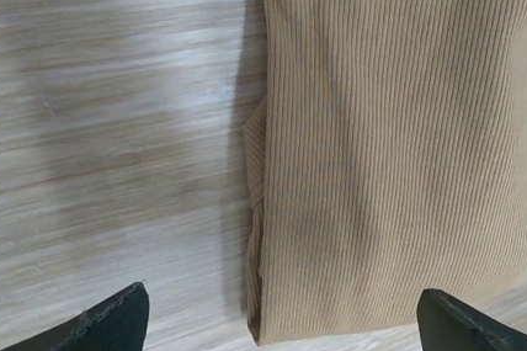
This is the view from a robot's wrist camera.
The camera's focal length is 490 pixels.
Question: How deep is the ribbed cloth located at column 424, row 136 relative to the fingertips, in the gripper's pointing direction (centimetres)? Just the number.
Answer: 4.9

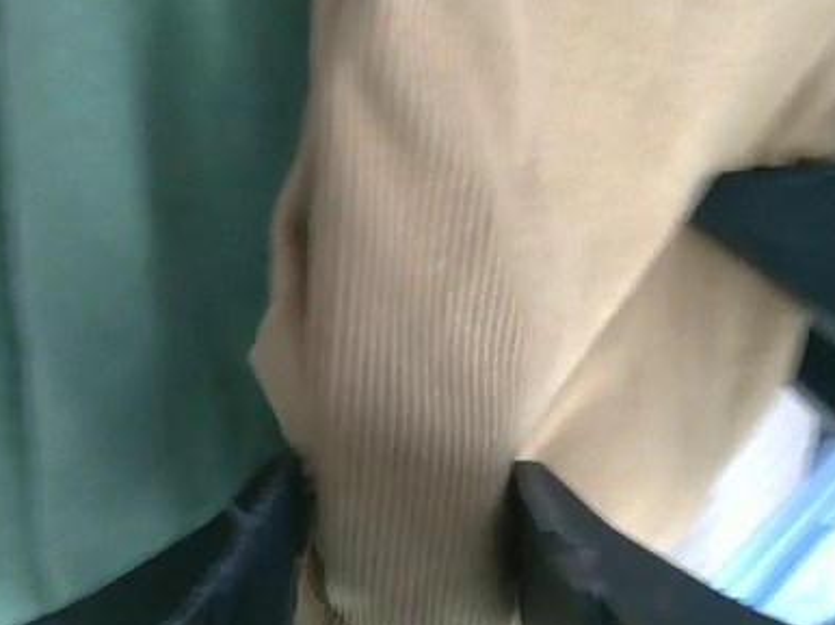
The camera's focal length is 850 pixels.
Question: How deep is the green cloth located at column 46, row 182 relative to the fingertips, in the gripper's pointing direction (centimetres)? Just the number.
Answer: 1.3

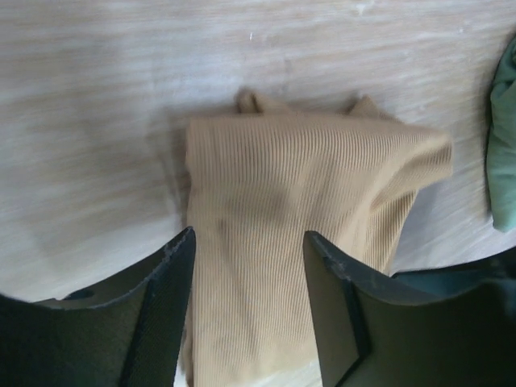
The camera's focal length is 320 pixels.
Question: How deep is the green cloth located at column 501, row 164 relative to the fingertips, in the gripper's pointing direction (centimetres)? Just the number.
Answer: 13.5

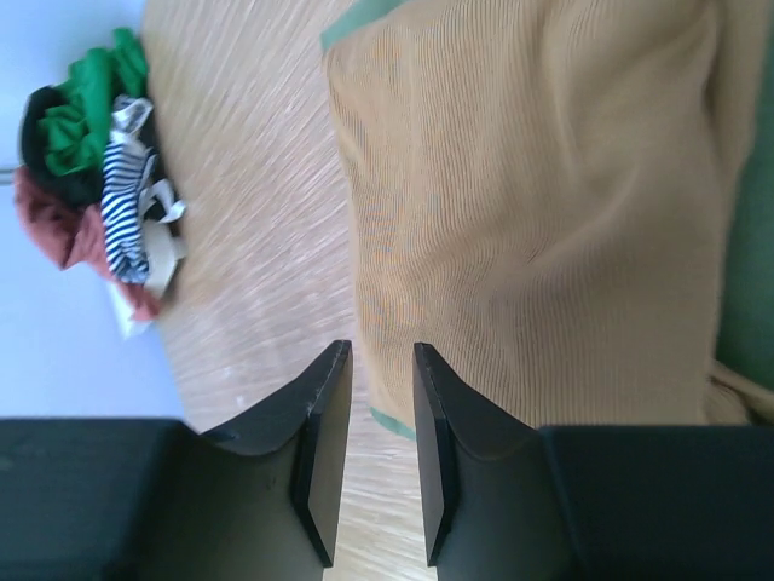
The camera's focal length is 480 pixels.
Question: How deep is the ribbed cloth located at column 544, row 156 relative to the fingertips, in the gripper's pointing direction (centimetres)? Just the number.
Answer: 3.9

